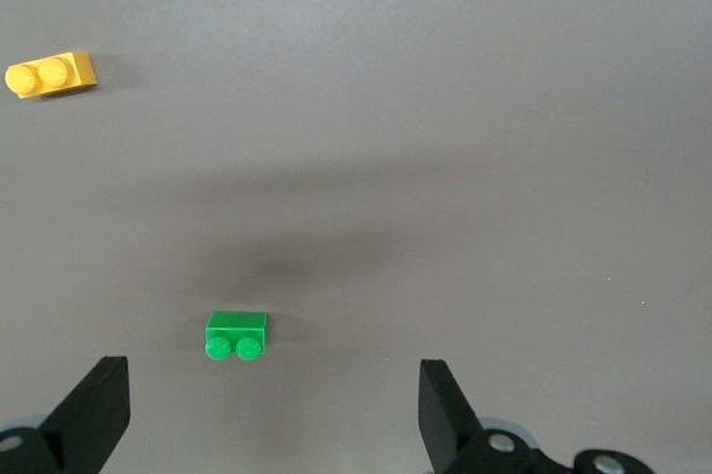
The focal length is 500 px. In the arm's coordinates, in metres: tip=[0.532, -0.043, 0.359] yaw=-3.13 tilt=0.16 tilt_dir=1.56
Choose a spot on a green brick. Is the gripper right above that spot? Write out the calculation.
Green brick: at (236, 333)
Where the gripper would land: (298, 154)
Error right in the image ≈ -0.071 m
Error up in the image ≈ -0.186 m
Image right, in the arm's axes = (cos(yaw), sin(yaw)) = (cos(-3.13), sin(-3.13)) = (-1.000, -0.012)
Image up, in the arm's axes = (-sin(yaw), cos(yaw)) = (0.012, -1.000)
Move = error right × image right + error up × image up = -0.071 × (-1.000, -0.012) + (-0.186) × (0.012, -1.000) = (0.069, 0.187) m
Target = tip + move = (0.532, -0.043) + (0.069, 0.187) = (0.601, 0.144) m
Length of the move = √(0.069² + 0.187²) = 0.199 m
Lined up (within 0.02 m)? 0.199 ≥ 0.02, so no
